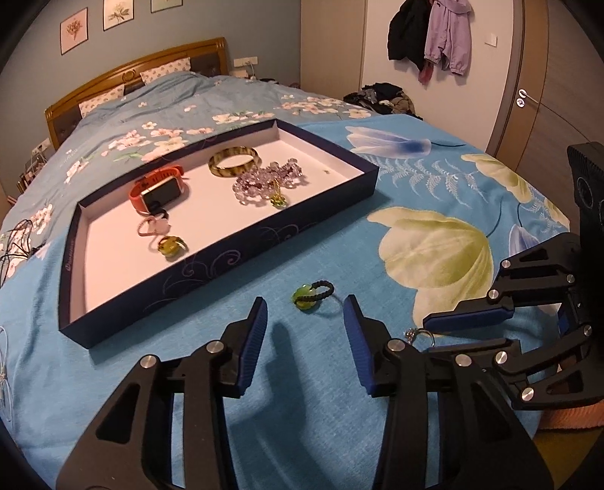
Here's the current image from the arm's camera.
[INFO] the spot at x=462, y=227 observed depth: 19 cm.
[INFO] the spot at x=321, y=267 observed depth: 16 cm.
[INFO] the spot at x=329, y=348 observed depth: 12 cm.
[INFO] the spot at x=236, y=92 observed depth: 100 cm.
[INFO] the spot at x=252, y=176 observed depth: 22 cm.
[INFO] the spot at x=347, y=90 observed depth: 177 cm.
